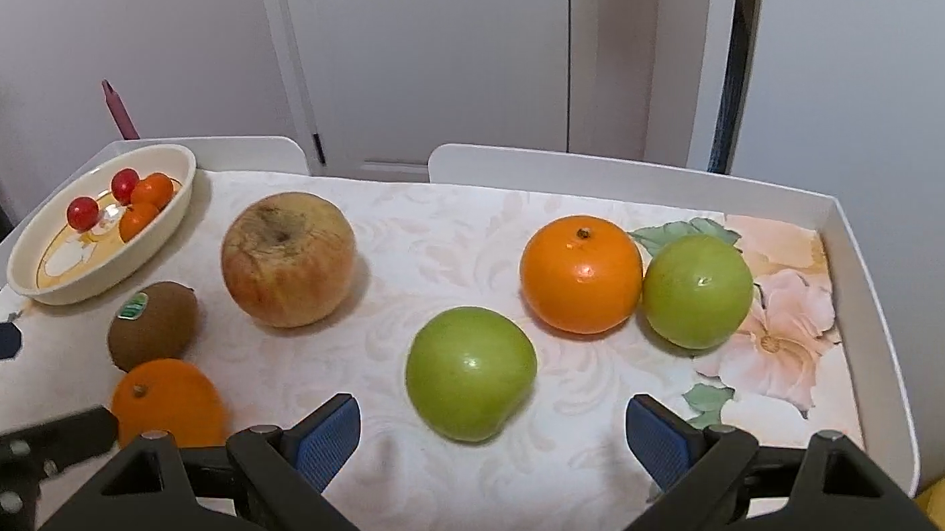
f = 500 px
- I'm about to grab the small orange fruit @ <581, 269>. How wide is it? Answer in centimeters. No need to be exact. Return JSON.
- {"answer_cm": 6}
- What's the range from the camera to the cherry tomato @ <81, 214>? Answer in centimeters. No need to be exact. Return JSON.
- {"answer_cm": 33}
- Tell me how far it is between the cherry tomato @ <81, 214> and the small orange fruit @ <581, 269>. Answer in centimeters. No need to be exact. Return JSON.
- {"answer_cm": 42}
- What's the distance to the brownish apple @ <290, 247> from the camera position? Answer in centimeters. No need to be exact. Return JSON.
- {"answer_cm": 22}
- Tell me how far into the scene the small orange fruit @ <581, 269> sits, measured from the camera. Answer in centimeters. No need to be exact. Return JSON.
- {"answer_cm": 22}
